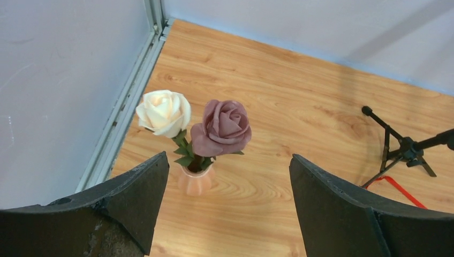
**Question:** If a second camera were placed far out along the first camera's view direction, facing back at it, which object would it see as closer, the vase at [194, 182] or the white rose at [163, 112]?
**Answer:** the vase

**Question:** With equal real widths, which would appear narrower in the image: the vase at [194, 182] or the white rose at [163, 112]?
**Answer:** the vase

